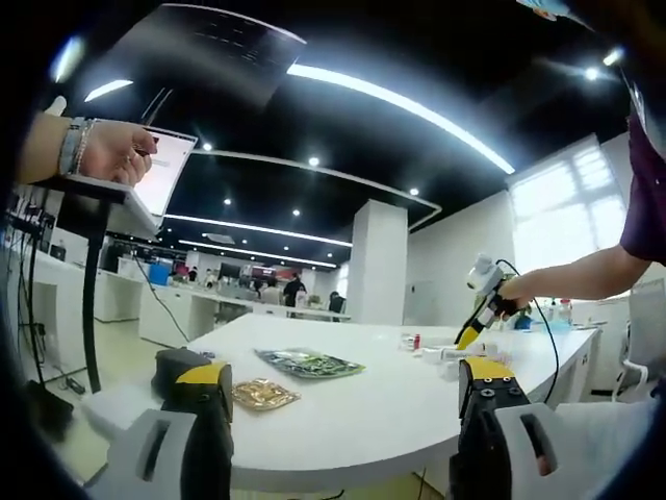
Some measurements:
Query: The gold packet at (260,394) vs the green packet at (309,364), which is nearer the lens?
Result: the gold packet
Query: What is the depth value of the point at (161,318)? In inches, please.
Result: around 72.9 in
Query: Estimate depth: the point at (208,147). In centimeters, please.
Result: around 239.0 cm
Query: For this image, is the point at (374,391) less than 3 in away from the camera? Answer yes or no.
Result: no
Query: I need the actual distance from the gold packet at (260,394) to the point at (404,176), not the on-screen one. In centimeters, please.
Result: around 310.4 cm
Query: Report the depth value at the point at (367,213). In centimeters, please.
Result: around 329.2 cm
